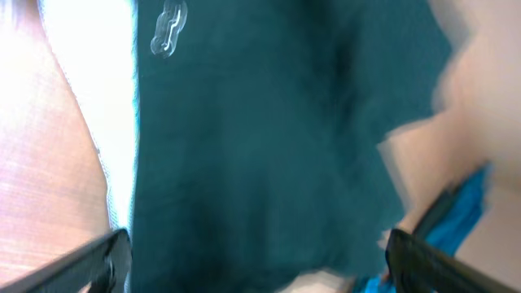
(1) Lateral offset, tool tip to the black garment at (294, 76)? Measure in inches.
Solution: right by 1.4
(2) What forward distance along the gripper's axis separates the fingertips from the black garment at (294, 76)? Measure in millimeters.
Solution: 205
